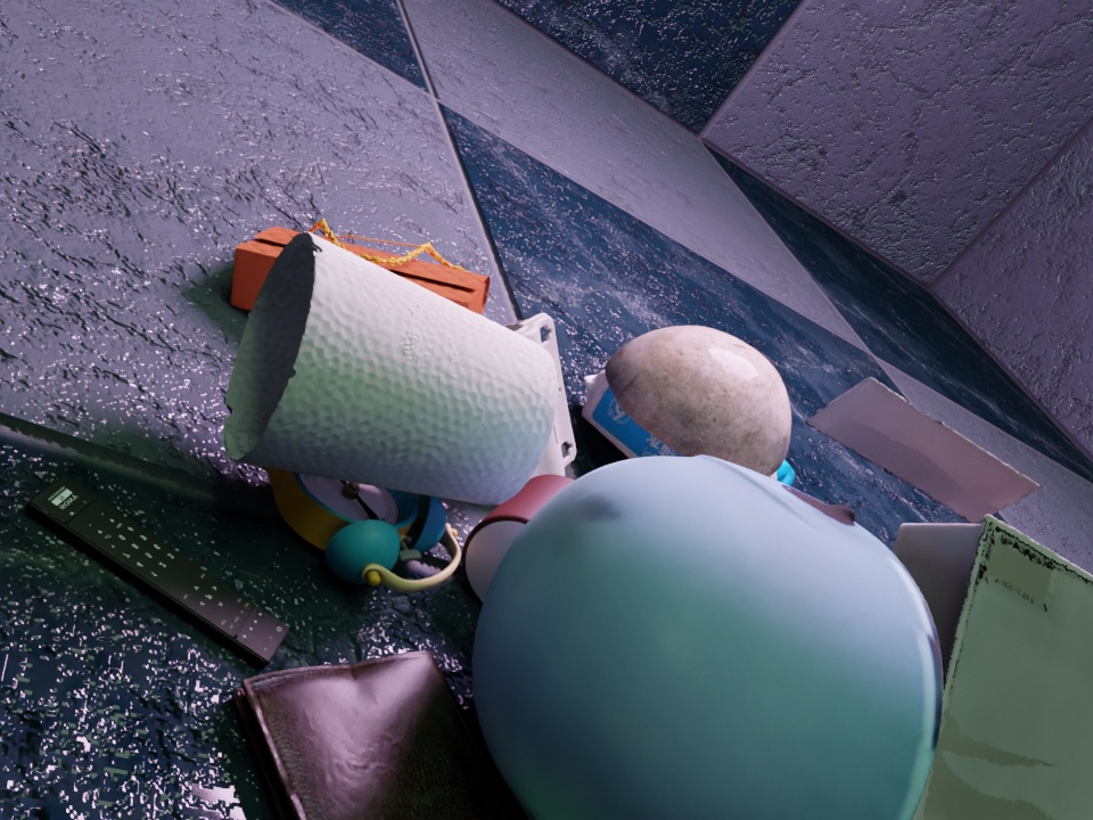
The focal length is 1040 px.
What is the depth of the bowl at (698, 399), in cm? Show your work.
Edge pixels: (604, 370), (791, 413)
Real size ≈ 17.0 cm
Apparent size = sqrt((791 - 604)^2 + (413 - 370)^2) = 192 px
Distance from the camera = focal length * real size / apparent size = 1040 * 17.0 / 192 = 92.1 cm
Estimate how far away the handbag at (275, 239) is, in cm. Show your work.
Edge pixels: (232, 276), (489, 278)
Real size ≈ 19.4 cm
Apparent size = sqrt((489 - 232)^2 + (278 - 276)^2) = 257 px
Distance from the camera = focal length * real size / apparent size = 1040 * 19.4 / 257 = 78.5 cm
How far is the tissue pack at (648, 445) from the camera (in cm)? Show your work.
Edge pixels: (584, 381), (794, 484)
Real size ≈ 21.9 cm
Apparent size = sqrt((794 - 584)^2 + (484 - 381)^2) = 234 px
Distance from the camera = focal length * real size / apparent size = 1040 * 21.9 / 234 = 97.3 cm
